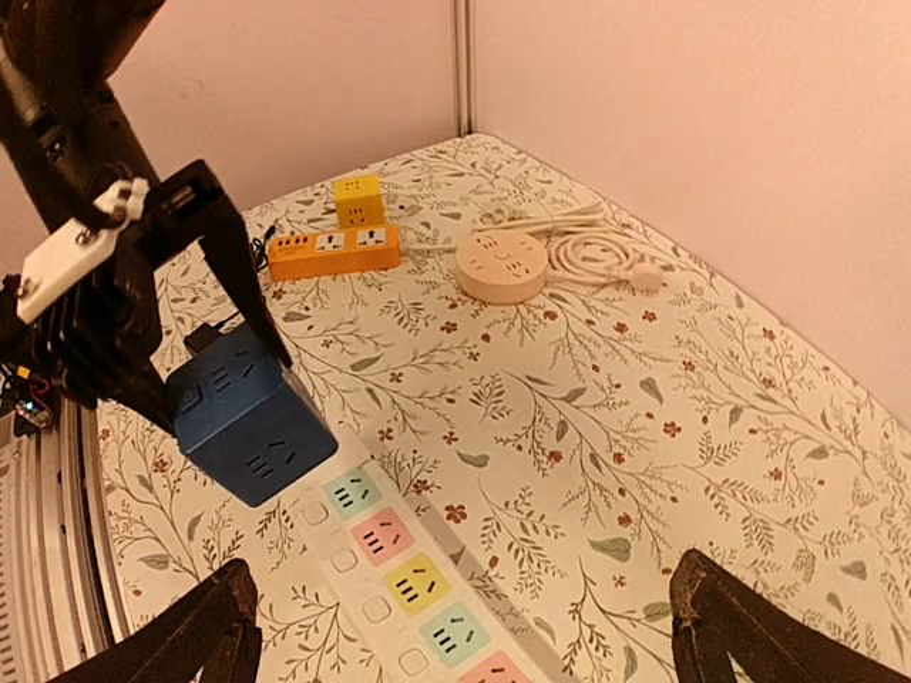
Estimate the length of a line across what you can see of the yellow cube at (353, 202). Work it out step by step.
Real size ~ 5.6 cm
Edges: (337, 204), (382, 199)
Size in the image = sqrt((382 - 337)**2 + (204 - 199)**2) = 45 px
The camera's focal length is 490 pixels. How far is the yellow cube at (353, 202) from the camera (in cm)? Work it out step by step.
Depth = focal length * real size / size in the image = 490 * 5.6 / 45 = 61.0 cm
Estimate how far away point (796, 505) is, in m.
0.328
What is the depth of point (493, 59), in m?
0.713
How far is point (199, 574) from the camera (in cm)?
31.1
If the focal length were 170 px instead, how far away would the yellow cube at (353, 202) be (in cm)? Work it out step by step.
Depth = focal length * real size / size in the image = 170 * 5.6 / 45 = 21.2 cm
